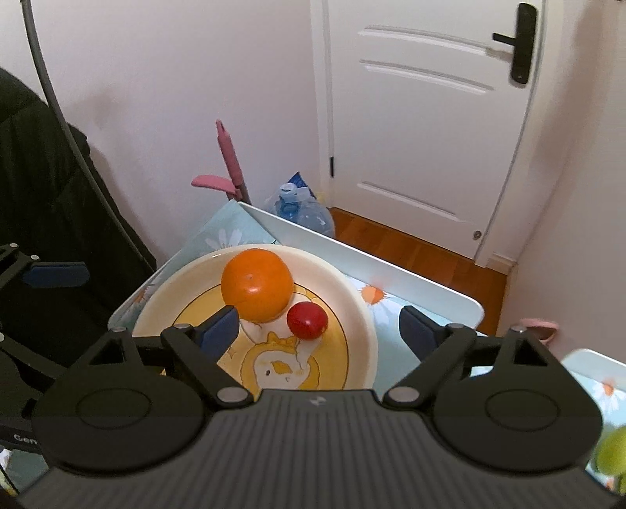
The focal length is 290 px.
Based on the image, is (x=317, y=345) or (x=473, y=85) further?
(x=473, y=85)

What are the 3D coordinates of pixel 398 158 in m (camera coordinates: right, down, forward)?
(0.336, -0.334, 1.127)

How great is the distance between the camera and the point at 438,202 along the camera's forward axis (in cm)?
115.1

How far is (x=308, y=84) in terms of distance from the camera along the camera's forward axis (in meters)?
1.05

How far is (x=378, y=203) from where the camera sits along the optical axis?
1344 mm

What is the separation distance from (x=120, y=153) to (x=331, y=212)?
1.10 m

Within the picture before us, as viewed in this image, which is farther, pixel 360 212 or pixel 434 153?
pixel 360 212

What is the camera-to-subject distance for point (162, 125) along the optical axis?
0.62 meters

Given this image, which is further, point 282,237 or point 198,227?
point 198,227

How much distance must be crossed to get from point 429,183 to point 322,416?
3.911ft

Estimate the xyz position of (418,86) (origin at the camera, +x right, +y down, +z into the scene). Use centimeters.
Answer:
(35.8, -54.1, 88.0)

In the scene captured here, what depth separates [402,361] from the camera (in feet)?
0.71

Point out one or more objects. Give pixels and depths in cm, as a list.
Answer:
- plate [364, 313]: 21.6 cm

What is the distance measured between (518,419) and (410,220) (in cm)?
132.6

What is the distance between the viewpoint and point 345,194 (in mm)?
1423

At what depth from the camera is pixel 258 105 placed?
0.89m

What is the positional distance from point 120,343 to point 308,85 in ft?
3.87

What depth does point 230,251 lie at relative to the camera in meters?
0.27
